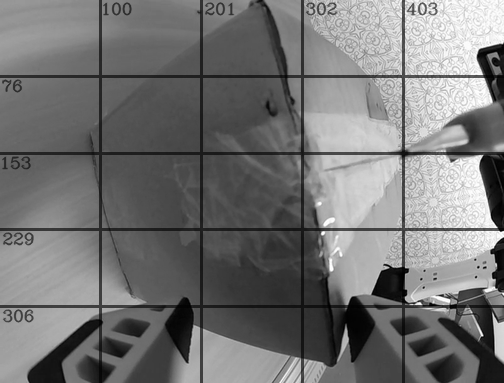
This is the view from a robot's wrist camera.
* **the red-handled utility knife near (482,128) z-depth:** 1.8 inches.
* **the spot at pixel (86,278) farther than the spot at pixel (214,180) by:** 2.1 inches.
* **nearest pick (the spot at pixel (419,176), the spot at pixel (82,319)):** The spot at pixel (82,319).
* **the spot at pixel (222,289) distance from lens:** 4.1 inches.
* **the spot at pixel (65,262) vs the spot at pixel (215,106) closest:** The spot at pixel (215,106).
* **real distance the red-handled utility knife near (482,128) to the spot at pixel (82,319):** 9.2 inches.
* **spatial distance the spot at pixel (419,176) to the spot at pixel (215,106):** 29.5 inches.
